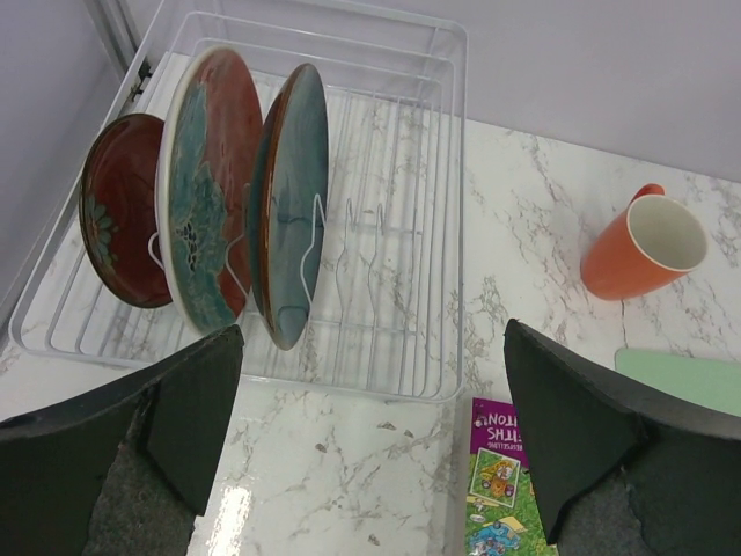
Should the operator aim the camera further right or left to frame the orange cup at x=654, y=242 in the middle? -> Right.
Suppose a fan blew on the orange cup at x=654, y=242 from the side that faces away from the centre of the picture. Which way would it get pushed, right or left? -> Left.
